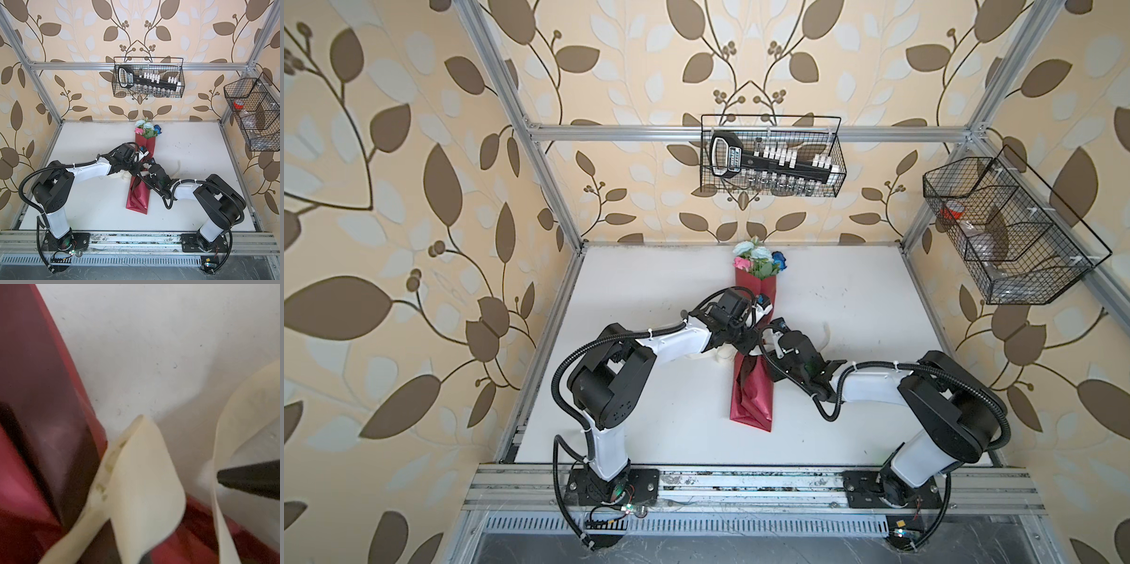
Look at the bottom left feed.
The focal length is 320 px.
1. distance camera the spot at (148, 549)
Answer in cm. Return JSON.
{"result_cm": 9.6}
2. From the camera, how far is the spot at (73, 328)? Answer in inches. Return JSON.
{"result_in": 6.4}
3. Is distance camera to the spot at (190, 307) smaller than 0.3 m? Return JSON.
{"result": true}
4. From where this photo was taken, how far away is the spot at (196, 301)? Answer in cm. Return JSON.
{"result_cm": 17.8}
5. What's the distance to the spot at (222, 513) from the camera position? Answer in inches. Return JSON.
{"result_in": 6.6}
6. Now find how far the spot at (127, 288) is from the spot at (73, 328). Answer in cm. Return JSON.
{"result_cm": 3.7}
